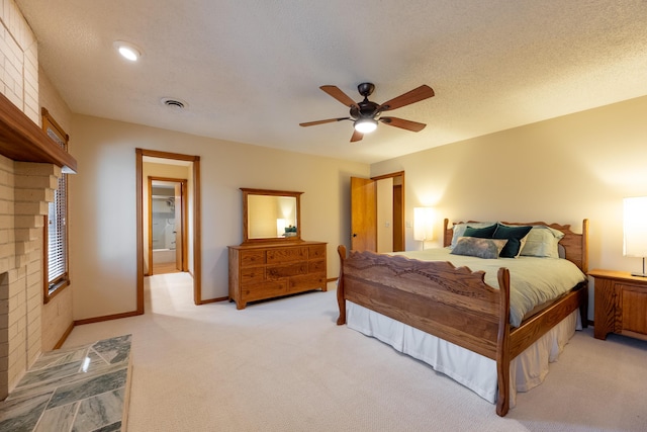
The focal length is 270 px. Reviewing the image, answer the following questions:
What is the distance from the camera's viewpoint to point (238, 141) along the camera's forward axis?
4090 mm

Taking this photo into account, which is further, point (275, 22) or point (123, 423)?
point (275, 22)

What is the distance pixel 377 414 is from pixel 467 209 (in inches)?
131

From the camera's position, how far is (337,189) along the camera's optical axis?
206 inches

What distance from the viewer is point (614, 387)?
74.9 inches

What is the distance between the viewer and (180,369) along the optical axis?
7.07 ft

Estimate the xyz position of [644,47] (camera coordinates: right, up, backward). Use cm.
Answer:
(231, 121, -192)

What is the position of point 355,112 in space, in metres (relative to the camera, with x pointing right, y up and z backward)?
(0.29, 0.93, -2.42)

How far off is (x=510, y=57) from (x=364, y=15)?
1.24m

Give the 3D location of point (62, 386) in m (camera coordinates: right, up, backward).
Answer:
(-1.55, -1.01, -1.58)

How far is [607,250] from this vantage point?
2.92m

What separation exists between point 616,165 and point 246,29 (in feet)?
12.6

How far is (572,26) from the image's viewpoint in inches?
67.2

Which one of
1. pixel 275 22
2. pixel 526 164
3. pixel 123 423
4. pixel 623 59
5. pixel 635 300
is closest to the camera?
pixel 123 423

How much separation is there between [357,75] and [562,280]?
2.58 metres

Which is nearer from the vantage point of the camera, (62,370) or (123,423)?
(123,423)

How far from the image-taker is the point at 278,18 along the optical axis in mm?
1631

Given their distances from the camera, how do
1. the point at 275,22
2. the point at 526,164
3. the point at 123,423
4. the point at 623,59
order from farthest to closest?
1. the point at 526,164
2. the point at 623,59
3. the point at 275,22
4. the point at 123,423

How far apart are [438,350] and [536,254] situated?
1.87 metres

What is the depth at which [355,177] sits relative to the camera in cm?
523

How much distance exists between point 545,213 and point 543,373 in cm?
208

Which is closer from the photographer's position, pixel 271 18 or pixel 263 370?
pixel 271 18

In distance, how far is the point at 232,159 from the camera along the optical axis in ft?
13.4
